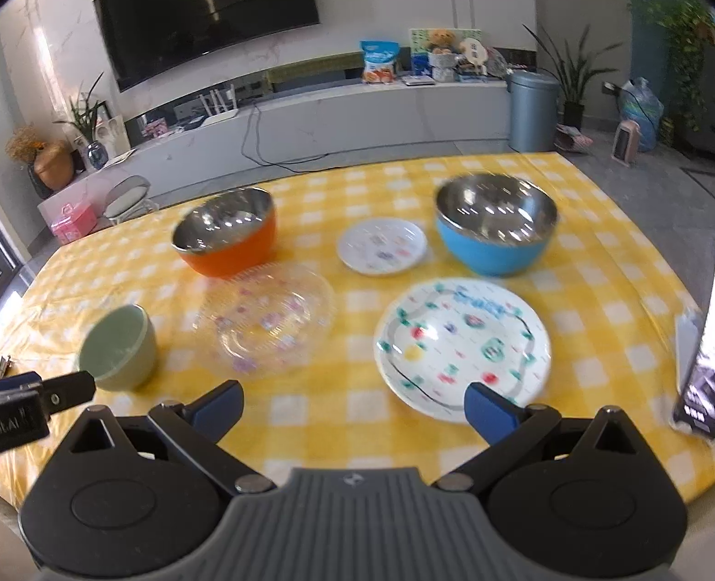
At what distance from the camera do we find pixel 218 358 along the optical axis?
12.12 inches

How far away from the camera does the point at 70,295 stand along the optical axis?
445 millimetres

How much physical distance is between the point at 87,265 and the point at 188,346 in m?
0.398

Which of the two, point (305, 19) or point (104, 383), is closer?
point (104, 383)

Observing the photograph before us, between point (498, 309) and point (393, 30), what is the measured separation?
1759 millimetres

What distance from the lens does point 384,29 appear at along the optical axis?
1396 mm

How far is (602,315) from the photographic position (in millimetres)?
275

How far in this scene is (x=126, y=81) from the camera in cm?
136.4

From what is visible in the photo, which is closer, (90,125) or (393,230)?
(393,230)

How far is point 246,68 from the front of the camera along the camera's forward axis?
1.510 meters

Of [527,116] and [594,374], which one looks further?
[527,116]

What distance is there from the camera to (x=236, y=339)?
0.319m

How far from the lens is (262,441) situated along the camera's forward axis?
243 mm

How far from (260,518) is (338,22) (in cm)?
193.3

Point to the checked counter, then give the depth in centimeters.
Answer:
(315, 425), 24.9 centimeters

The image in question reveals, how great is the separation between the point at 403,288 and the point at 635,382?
0.802 ft

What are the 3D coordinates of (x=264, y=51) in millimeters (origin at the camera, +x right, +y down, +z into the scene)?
(-486, -1271, 1450)

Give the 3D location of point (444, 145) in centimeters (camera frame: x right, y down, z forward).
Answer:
(43.2, -72.2, 156.9)
